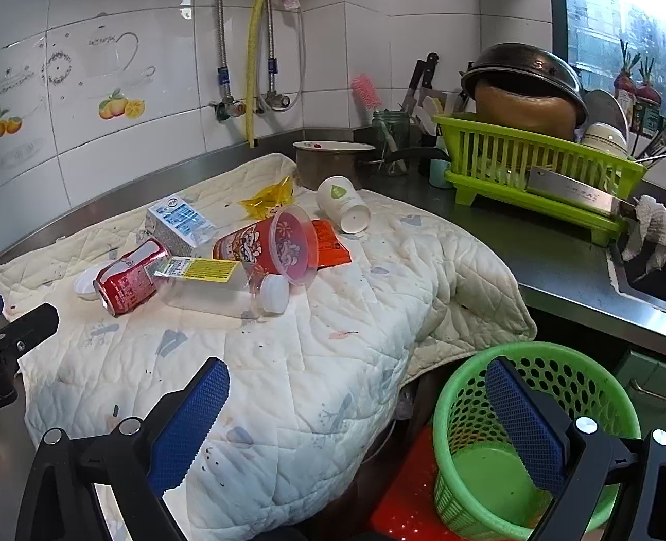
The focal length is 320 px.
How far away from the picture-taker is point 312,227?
1.260ft

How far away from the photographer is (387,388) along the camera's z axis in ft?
1.17

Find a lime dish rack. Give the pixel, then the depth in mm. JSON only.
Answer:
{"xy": [535, 168], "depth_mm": 436}

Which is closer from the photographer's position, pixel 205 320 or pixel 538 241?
pixel 205 320

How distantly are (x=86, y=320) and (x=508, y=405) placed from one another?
47.6 cm

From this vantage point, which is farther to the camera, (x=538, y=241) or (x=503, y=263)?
(x=538, y=241)

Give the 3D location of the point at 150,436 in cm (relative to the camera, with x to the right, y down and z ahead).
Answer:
(-4.9, 4.4, 6.5)

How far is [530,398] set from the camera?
0.240 feet

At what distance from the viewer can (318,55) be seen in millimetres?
691

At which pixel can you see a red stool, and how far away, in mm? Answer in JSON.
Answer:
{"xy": [421, 533], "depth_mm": 349}

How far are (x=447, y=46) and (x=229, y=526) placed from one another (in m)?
1.04

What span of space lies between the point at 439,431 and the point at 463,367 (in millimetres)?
92

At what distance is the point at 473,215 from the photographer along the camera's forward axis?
553 millimetres

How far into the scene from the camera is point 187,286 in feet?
1.09

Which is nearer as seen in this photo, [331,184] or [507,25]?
[331,184]

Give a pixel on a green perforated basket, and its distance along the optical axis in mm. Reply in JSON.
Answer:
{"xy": [504, 476], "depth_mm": 406}

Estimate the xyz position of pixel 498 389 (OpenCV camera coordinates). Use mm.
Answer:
(55, 40, 91)

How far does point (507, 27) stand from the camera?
545 mm

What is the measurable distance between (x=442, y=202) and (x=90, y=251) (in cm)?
69.4

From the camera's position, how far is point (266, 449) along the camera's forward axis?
0.21m

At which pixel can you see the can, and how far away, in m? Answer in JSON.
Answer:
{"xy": [129, 275], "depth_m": 0.339}
